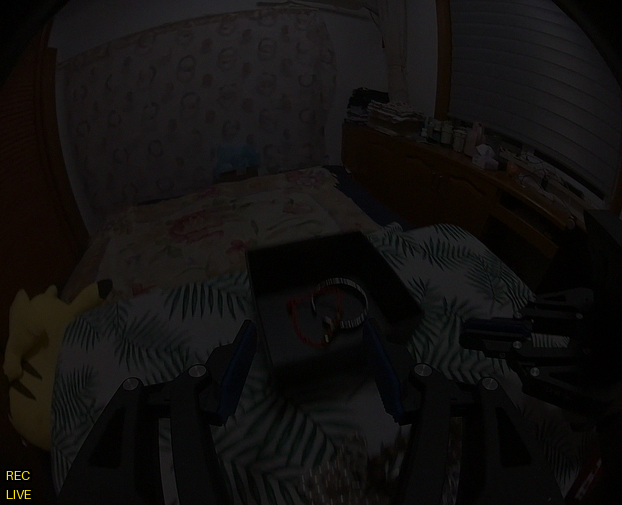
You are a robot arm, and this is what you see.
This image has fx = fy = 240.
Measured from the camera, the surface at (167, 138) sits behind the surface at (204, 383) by 1.34 m.
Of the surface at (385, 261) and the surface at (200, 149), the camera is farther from the surface at (200, 149).
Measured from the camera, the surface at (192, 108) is 1.37 m away.
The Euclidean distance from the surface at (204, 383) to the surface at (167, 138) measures 2.00 m.
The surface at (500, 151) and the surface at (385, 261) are 1.57 m apart.
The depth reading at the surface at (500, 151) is 1.04 m.
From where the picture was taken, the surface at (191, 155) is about 1.59 m away.
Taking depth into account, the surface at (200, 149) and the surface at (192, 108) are 0.36 m apart.
